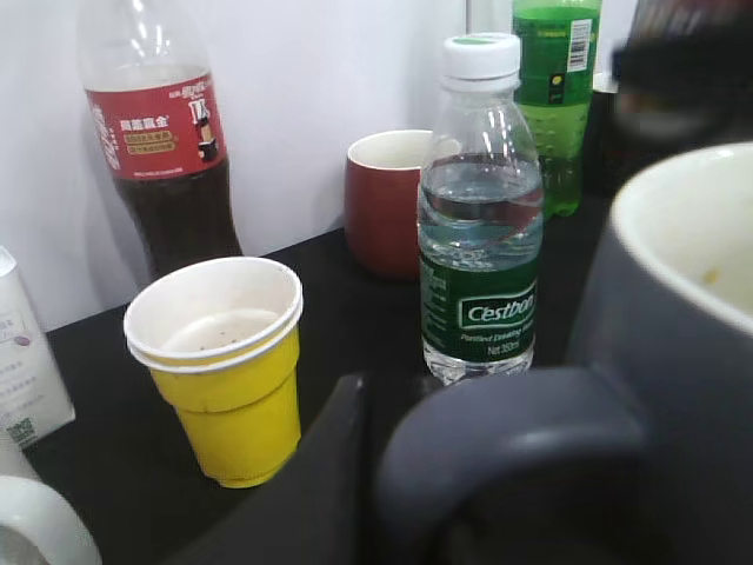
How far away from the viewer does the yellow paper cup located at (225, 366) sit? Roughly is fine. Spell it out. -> Two hundred eleven millimetres.
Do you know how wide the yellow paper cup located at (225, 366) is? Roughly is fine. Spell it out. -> Fifty-six millimetres.
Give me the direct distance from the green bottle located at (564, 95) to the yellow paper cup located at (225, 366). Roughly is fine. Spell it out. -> Three hundred thirteen millimetres.
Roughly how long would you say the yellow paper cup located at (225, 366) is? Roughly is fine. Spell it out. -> Ninety-seven millimetres.
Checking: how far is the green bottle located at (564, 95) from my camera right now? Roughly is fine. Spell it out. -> Four hundred nine millimetres.
